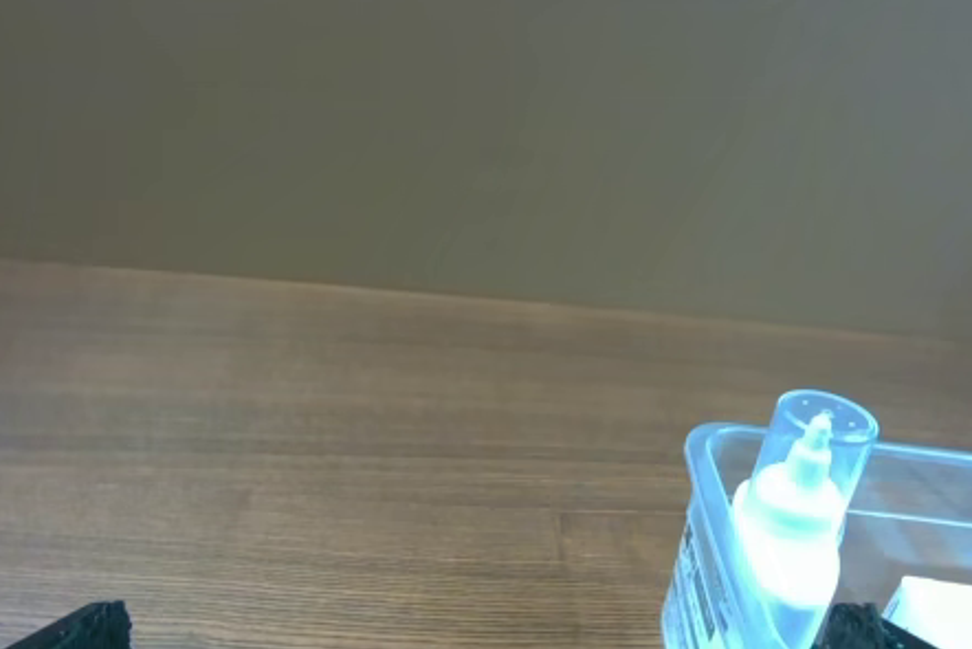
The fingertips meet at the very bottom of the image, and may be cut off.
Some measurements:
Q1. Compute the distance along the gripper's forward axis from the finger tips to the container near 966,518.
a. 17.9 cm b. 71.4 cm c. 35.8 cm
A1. a. 17.9 cm

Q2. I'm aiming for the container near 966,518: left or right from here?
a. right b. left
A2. a. right

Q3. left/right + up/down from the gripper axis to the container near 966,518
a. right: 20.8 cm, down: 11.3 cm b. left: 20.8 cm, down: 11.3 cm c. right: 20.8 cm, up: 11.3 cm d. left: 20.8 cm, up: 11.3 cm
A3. a. right: 20.8 cm, down: 11.3 cm

